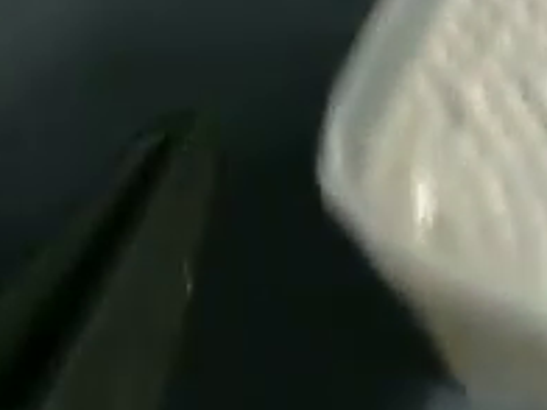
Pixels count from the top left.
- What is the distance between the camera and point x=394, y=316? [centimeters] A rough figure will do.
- 19 centimeters.
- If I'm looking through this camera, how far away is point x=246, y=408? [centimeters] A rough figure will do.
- Roughly 19 centimeters.
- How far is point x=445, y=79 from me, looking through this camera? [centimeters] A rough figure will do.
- Close to 11 centimeters.
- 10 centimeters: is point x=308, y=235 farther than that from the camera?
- yes
